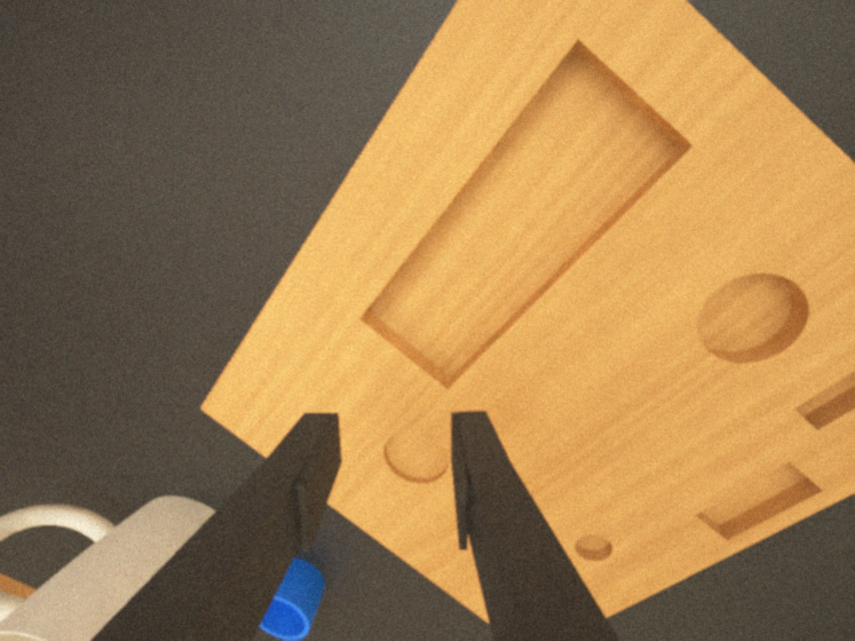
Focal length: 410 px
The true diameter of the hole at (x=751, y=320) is 29 mm.
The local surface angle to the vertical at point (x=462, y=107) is 90 deg.
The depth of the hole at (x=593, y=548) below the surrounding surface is 5 mm.
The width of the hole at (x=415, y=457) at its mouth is 27 mm.
